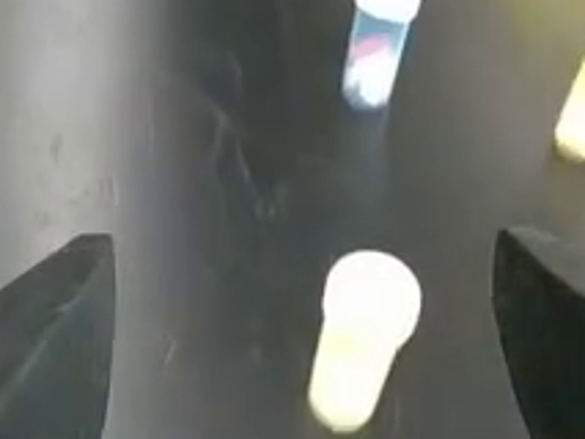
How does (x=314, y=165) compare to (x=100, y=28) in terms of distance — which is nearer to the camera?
(x=314, y=165)

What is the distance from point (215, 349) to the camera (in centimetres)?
30.7

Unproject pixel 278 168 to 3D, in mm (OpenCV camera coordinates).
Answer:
(-6, -21, 361)

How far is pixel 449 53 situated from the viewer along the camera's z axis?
41.6cm

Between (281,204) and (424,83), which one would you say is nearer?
(281,204)

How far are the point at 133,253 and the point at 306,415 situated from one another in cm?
8.6

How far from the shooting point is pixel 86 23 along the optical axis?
1.326 feet

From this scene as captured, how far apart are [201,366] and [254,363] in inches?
0.69

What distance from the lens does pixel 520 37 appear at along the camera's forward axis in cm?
42.8

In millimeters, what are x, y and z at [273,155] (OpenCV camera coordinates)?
(-8, -27, 365)

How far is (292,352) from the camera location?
31.0 cm

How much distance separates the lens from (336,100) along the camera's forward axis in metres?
0.390

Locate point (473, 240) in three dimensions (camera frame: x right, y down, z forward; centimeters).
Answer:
(6.8, 0.7, 34.9)

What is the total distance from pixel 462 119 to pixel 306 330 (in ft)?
0.427

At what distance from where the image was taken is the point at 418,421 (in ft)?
0.984

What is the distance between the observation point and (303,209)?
1.144 feet

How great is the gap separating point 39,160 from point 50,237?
0.127 ft

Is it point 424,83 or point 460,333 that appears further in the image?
point 424,83

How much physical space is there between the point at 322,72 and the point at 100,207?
0.122m

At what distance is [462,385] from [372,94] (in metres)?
0.134

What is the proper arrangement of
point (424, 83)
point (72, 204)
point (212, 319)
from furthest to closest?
point (424, 83), point (72, 204), point (212, 319)

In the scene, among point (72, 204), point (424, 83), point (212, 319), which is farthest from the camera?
point (424, 83)

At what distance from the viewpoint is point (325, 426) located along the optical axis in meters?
0.295
